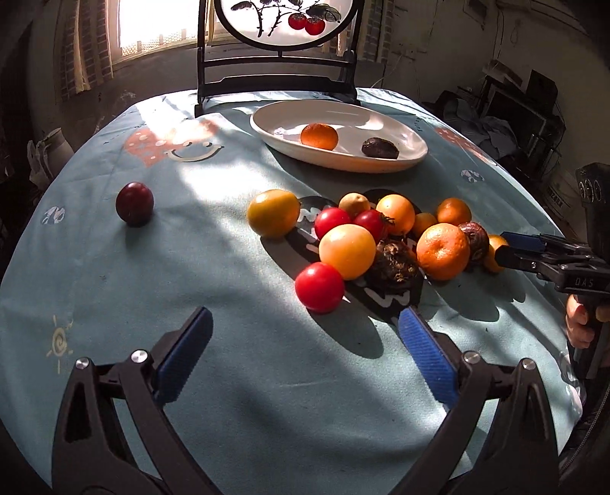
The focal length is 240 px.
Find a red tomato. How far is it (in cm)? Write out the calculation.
Pixel: (319, 286)
Edge pixels: (303, 304), (337, 270)
Apparent size = √((337 - 303)² + (304 - 270)²) = 48 px
Real size ≈ 3.0 cm
Depth = focal length × real size / apparent size = 240 × 3.0 / 48 = 15.0 cm
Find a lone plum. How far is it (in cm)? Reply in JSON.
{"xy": [134, 203], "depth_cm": 16.7}
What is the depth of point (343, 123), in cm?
37.7
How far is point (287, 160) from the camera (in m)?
0.27
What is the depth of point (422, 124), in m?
0.45
